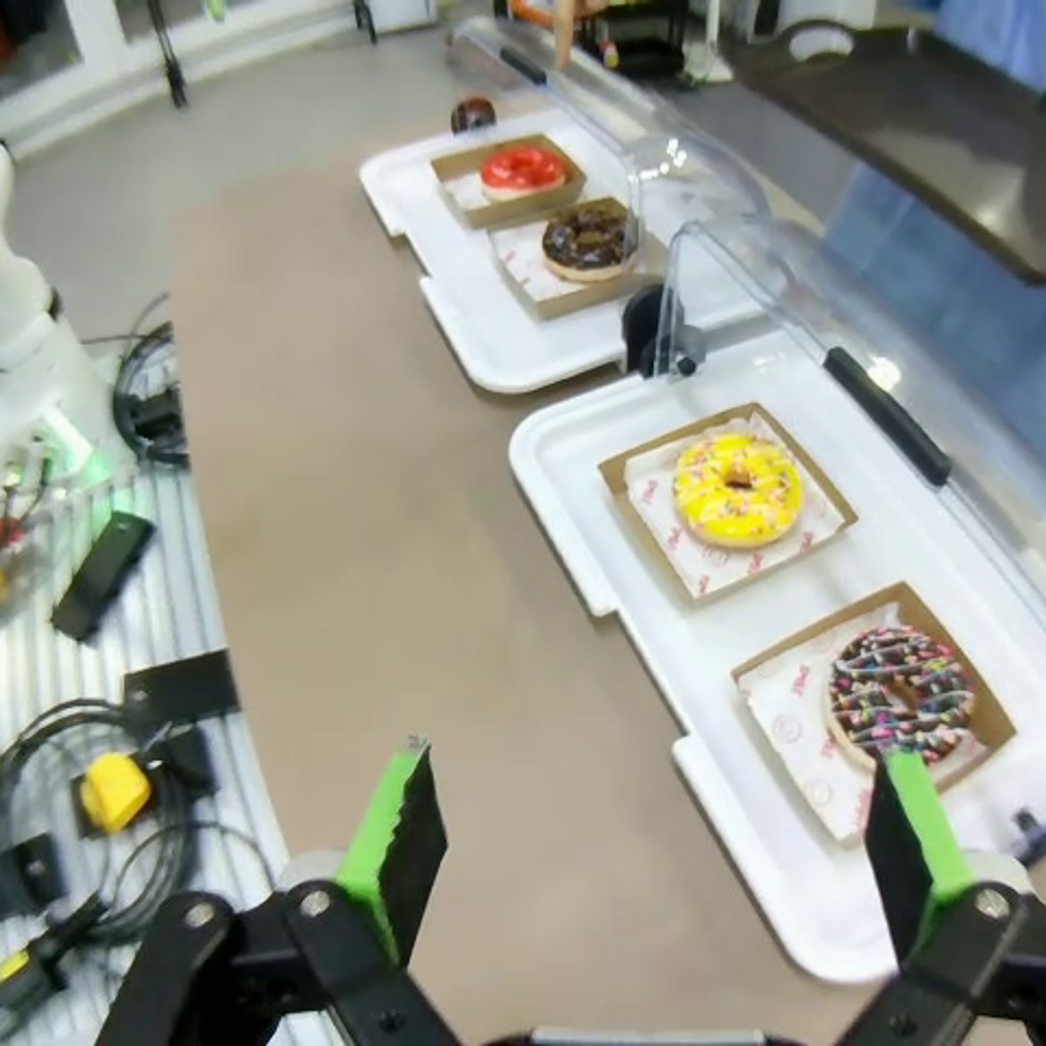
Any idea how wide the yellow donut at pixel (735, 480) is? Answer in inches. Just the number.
3.6
